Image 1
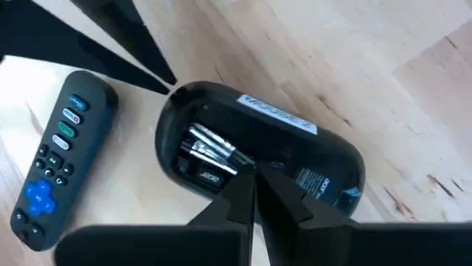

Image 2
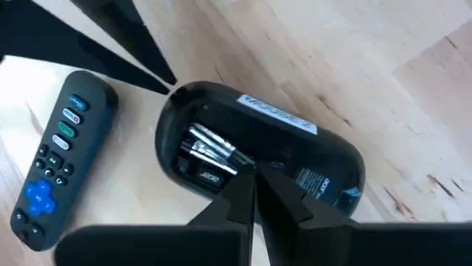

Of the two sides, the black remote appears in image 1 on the left.
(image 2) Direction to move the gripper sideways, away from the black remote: right.
